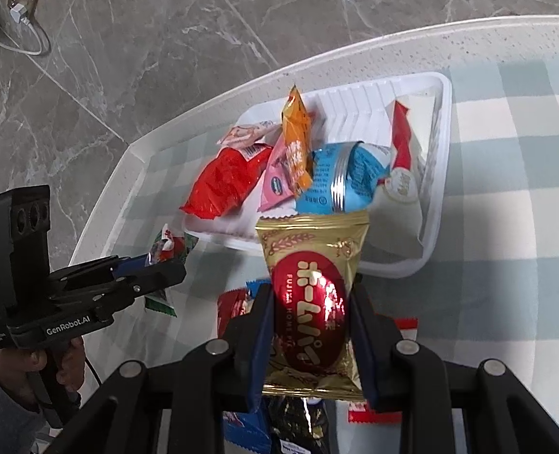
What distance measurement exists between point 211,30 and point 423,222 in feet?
1.082

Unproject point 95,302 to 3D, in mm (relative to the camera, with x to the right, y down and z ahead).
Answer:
(-115, 47, 152)

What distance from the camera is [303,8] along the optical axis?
24.8 centimetres

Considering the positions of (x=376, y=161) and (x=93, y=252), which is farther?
(x=93, y=252)

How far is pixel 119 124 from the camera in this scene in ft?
1.816

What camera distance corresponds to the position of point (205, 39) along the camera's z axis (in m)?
0.317

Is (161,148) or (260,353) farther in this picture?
(161,148)

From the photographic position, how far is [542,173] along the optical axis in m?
0.150

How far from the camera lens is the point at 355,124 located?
292 mm

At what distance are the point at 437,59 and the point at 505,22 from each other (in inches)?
3.49

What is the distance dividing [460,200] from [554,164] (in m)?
0.089

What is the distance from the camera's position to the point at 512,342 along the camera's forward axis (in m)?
0.124

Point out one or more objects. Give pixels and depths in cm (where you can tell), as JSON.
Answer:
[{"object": "red oval label", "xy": [310, 312], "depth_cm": 11.3}, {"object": "cable", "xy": [13, 49]}]

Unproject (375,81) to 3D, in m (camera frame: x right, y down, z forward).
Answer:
(0.095, -0.149, 0.261)

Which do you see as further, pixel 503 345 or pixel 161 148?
pixel 161 148

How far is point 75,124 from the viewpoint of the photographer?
0.512 metres

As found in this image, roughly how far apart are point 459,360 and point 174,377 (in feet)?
0.519

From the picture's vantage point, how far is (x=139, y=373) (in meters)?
0.067
